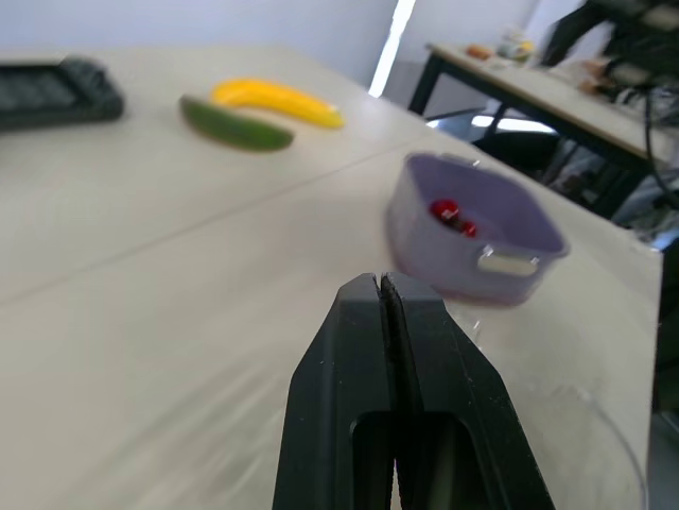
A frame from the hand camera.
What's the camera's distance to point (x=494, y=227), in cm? 46 cm
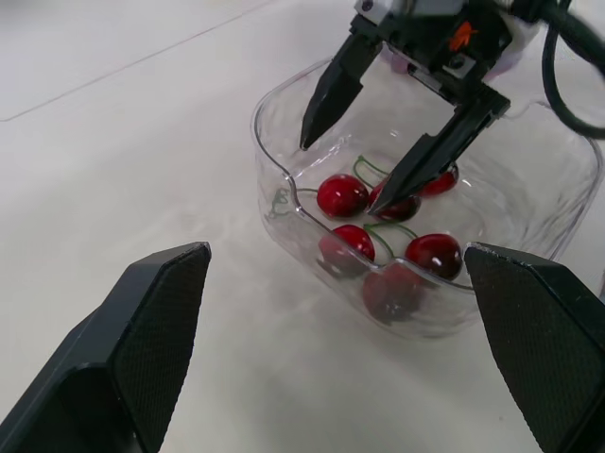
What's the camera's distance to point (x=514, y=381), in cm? 8 cm
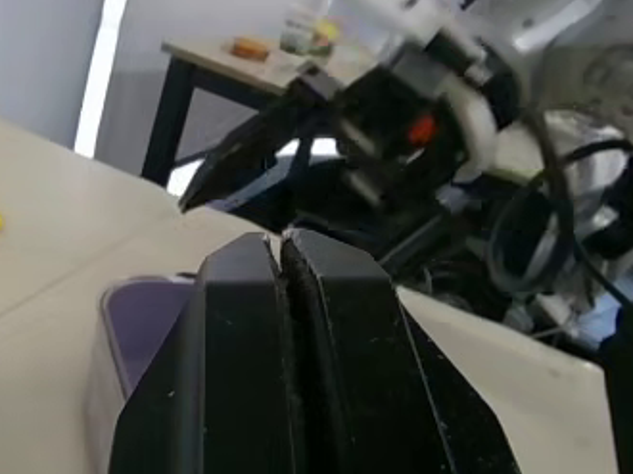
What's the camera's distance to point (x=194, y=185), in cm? 33 cm
